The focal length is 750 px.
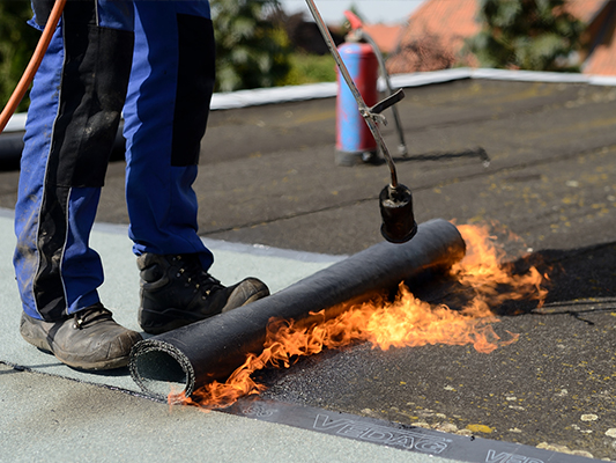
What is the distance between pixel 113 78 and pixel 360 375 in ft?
3.80

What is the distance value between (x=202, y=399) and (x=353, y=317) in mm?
729

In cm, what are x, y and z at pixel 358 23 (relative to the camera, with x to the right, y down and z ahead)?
(40, -163, 590)

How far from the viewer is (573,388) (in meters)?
2.17

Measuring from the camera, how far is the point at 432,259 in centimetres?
303

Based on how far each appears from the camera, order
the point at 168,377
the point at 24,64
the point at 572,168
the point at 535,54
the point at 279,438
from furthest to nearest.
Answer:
the point at 535,54
the point at 24,64
the point at 572,168
the point at 168,377
the point at 279,438

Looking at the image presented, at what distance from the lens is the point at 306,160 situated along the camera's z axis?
652cm

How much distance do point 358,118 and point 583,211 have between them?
223 centimetres

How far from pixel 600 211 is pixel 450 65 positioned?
14729mm

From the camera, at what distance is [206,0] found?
8.47ft

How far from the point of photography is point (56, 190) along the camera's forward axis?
224 cm

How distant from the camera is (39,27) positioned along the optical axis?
90.2 inches

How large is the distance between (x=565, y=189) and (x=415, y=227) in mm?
3024

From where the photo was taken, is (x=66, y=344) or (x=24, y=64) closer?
(x=66, y=344)

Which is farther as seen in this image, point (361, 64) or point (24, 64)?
point (24, 64)

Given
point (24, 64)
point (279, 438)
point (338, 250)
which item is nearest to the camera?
point (279, 438)

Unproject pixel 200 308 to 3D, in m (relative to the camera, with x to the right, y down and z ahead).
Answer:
(-0.37, 0.27, 2.59)

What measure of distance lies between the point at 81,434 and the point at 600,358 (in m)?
1.58

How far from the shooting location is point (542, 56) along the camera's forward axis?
74.0 feet

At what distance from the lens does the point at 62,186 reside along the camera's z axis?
2.24 m

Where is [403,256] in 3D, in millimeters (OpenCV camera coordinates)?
(372, 96, 2913)

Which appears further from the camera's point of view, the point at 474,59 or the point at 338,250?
the point at 474,59

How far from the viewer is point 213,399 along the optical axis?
209cm
